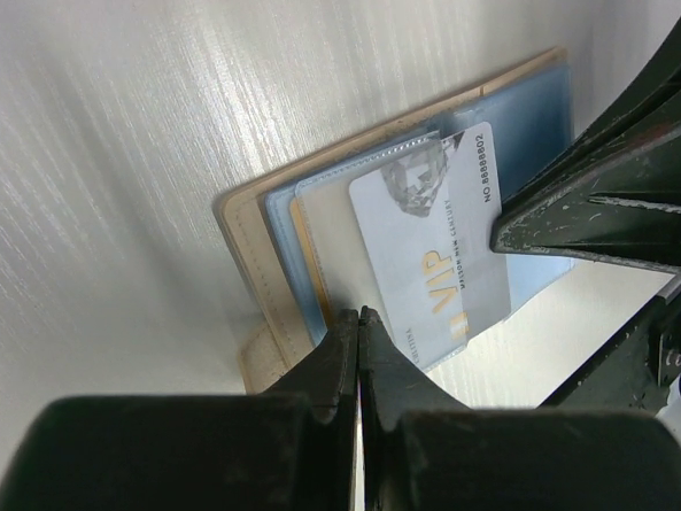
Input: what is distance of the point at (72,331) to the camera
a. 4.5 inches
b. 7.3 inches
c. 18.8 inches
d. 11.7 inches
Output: a
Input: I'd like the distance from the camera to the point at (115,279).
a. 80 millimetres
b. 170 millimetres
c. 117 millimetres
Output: c
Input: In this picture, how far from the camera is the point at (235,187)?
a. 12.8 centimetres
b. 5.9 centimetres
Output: a
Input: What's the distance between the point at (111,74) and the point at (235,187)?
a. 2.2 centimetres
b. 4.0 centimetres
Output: b
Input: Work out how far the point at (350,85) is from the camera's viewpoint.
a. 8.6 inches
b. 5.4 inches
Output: b
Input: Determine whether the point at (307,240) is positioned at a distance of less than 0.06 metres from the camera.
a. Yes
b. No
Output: b
